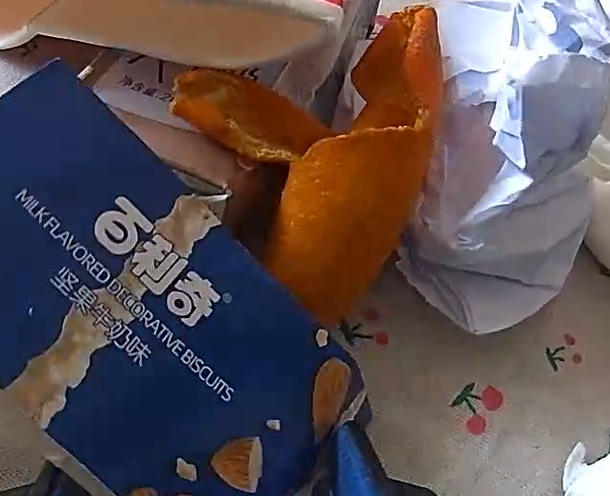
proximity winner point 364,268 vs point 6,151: Point 6,151
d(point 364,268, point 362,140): 3 cm
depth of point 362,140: 11 cm
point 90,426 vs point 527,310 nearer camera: Point 90,426
